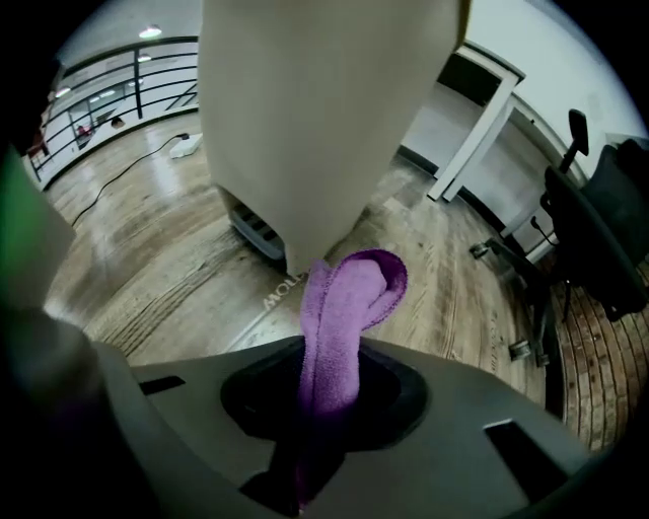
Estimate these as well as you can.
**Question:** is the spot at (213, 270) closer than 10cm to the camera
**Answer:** no

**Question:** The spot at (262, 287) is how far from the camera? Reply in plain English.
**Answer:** The spot at (262, 287) lies at roughly 19.9cm from the camera.

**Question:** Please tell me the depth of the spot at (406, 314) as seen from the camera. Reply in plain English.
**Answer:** From the lens, the spot at (406, 314) is about 24.7cm away.

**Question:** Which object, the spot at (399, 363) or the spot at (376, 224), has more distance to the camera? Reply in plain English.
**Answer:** Depth comparison of the spot at (399, 363) and the spot at (376, 224): the farther is the spot at (376, 224).

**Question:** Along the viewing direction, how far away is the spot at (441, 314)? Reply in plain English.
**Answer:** Along the camera's viewing axis, the spot at (441, 314) is 27.3cm out.

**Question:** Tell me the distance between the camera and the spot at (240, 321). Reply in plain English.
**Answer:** From the viewpoint of this photo, the spot at (240, 321) is 16.9cm away.

